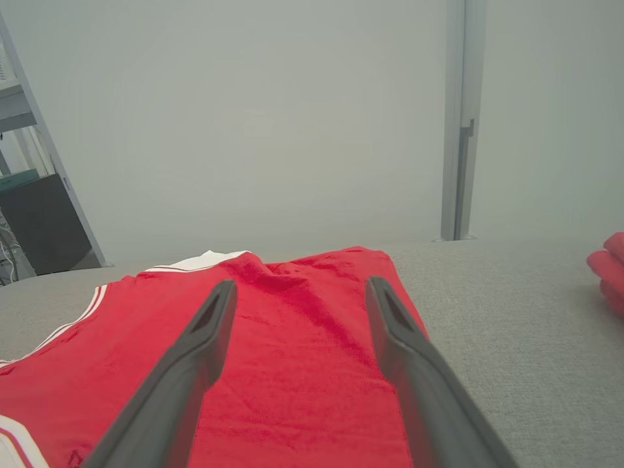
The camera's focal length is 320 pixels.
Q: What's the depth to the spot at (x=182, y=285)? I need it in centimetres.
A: ~42.2 cm
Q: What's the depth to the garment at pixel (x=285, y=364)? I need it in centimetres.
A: ~26.8 cm
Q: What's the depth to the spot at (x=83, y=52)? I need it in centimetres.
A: ~72.3 cm
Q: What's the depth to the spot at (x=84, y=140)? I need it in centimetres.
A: ~80.5 cm
